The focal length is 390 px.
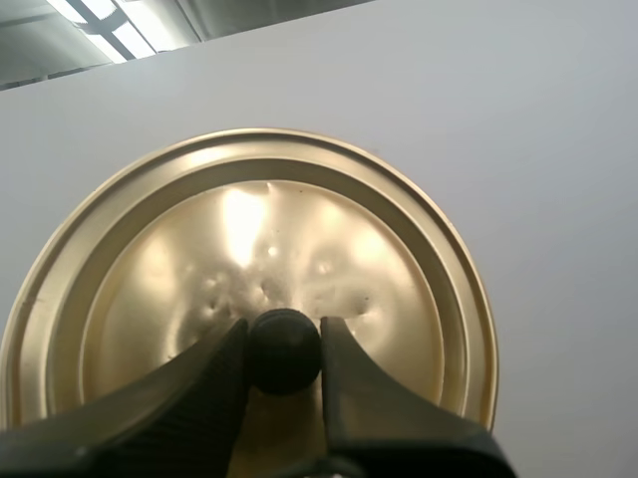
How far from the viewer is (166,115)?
33.8cm

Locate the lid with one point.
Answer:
[299, 218]

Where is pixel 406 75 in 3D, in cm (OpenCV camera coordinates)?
(7.1, -14.4, 34.0)

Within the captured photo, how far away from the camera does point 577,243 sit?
0.972 ft

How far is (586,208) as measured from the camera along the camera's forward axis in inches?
11.96

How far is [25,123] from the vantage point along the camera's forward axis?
0.340m

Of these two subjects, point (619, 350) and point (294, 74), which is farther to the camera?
point (294, 74)

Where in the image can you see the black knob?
(284, 354)

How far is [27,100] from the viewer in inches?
13.58

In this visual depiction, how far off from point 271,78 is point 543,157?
241 mm

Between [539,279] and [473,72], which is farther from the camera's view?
[473,72]

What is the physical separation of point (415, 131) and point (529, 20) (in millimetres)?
156

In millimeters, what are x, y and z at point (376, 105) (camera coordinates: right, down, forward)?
(43, -115, 334)

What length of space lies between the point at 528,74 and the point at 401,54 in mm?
113

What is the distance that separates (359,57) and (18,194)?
1.036 ft

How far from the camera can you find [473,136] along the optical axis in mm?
325

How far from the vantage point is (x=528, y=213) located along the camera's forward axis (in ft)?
1.000

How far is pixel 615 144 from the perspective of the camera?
1.045 feet

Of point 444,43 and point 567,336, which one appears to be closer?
point 567,336
